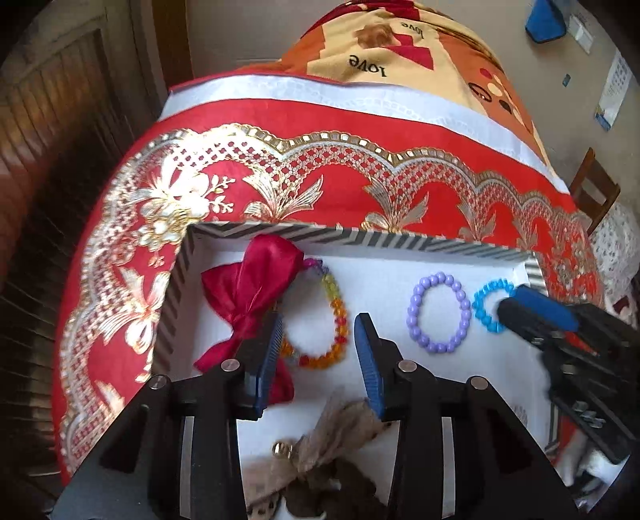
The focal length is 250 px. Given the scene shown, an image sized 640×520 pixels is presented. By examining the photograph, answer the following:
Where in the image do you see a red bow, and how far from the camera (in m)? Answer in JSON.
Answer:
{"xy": [256, 288], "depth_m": 0.147}

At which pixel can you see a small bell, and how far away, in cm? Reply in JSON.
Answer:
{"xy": [281, 449], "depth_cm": 11.6}

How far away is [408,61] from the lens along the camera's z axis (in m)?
0.24

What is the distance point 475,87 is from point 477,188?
24.2 cm

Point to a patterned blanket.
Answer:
(400, 48)

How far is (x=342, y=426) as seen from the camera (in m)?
0.11

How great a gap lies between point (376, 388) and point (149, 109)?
0.60 meters

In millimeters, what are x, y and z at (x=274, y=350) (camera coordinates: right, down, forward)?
(-17, 36, 97)

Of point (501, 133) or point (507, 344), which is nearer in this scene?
point (507, 344)

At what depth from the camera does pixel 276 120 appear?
8.53 inches

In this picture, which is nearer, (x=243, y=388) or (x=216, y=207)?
(x=243, y=388)

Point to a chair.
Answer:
(596, 188)

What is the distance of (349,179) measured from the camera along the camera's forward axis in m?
0.21

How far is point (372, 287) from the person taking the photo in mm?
187

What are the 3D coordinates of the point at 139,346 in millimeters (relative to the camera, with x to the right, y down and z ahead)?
(-134, 64, 144)

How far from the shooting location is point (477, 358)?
16.7cm

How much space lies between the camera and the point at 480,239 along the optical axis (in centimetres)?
23.4

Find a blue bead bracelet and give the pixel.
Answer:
(486, 306)

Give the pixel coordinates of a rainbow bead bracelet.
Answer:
(338, 316)

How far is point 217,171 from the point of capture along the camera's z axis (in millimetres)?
207

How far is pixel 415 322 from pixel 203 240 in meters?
0.17

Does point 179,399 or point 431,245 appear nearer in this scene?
point 179,399

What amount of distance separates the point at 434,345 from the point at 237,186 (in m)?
0.21
